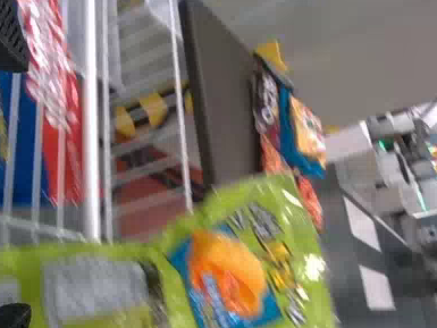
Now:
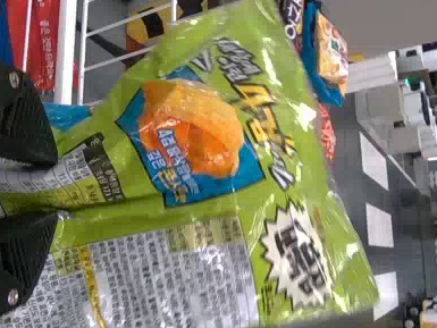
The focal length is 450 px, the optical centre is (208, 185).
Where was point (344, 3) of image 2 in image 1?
[313, 85]
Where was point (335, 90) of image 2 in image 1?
[315, 163]
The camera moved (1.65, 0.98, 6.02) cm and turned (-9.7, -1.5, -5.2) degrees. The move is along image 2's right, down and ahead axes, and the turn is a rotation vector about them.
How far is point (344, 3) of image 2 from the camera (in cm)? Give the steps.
In image 1: (313, 85)
Lens distortion: small
Corrected for the turn = (313, 85) rotated by (9.7, 1.5, 5.2) degrees = (344, 12)
Parallax in y = 12 - 3 = 9 px, too small to triangulate
Depth: about 163.8 cm
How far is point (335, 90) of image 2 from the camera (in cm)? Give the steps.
In image 1: (315, 163)
Lens distortion: small
Corrected for the turn = (315, 163) rotated by (9.7, 1.5, 5.2) degrees = (335, 96)
Parallax in y = 96 - 90 = 6 px, too small to triangulate
Depth: about 140.4 cm
